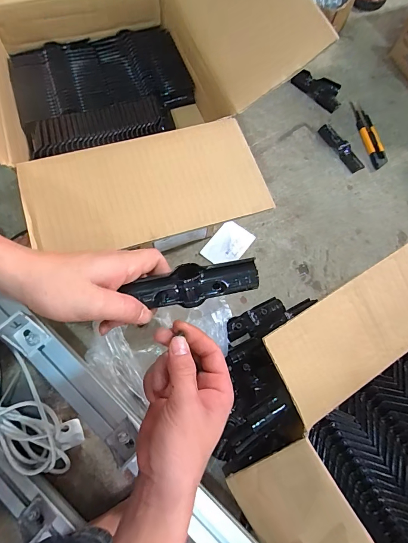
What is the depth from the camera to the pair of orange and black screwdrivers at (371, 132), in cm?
74.5
